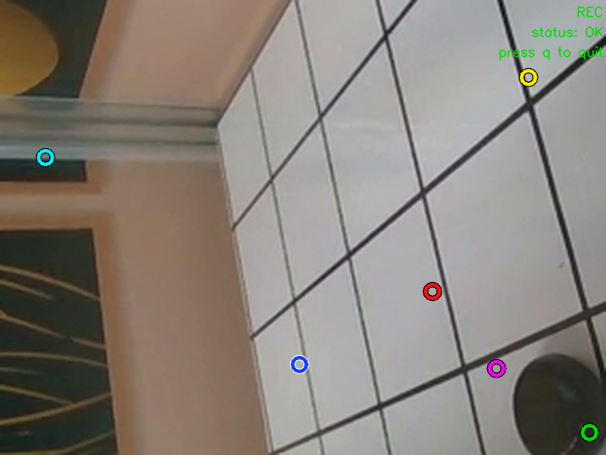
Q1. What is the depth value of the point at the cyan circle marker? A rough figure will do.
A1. roughly 79cm

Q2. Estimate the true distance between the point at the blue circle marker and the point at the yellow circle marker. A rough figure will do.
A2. roughly 32cm

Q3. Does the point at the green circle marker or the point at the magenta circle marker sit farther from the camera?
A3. the point at the magenta circle marker

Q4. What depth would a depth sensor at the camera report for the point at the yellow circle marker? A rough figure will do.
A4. roughly 38cm

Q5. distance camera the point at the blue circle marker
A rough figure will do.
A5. roughly 63cm

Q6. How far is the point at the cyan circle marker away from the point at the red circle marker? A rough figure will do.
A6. roughly 46cm

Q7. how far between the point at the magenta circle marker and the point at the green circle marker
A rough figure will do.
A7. roughly 8cm

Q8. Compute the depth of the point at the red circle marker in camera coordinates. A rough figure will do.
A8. roughly 46cm

